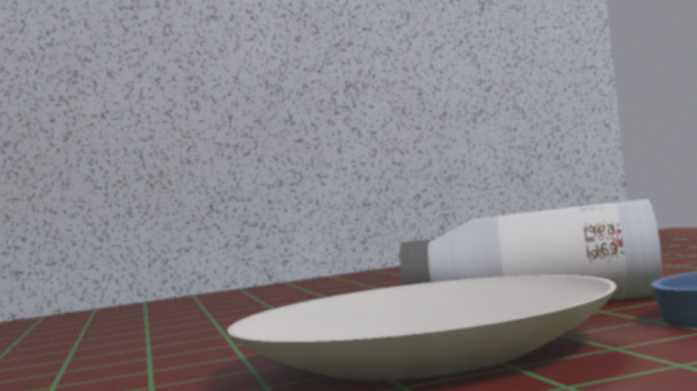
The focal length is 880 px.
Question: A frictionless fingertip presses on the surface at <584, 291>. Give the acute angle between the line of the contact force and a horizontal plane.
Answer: approx. 49 degrees

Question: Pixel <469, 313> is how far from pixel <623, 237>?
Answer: approx. 3.0 inches

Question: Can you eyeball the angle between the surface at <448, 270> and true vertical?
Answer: approx. 3 degrees

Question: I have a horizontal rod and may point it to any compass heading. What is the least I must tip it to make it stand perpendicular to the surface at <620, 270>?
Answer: approx. 18 degrees

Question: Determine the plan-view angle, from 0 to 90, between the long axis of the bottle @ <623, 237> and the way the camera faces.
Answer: approx. 79 degrees

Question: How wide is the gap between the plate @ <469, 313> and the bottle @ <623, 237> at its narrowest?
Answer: approx. 0.2 inches

